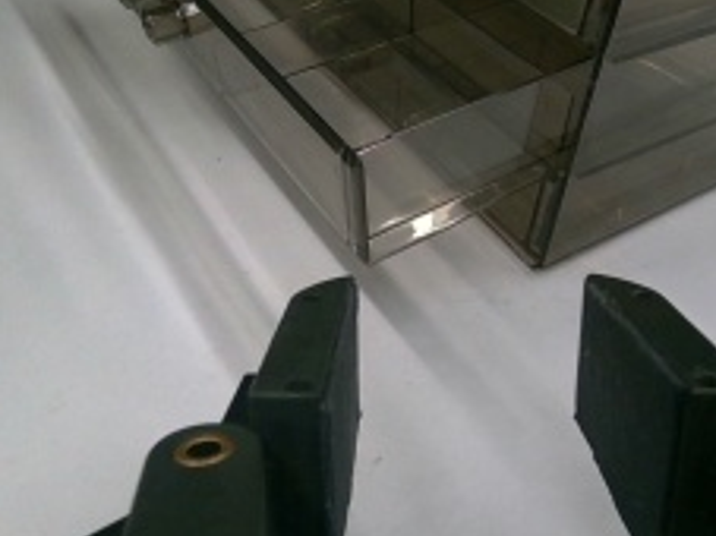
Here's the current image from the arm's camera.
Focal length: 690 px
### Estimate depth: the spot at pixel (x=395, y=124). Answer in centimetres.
24.1 cm

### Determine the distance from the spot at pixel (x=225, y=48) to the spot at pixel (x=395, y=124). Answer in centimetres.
7.5 cm

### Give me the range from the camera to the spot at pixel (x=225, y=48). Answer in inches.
7.3 in

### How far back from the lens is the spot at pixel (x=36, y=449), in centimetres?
16.3 cm

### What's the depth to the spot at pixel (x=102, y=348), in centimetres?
18.3 cm

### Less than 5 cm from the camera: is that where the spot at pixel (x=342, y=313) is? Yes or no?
no

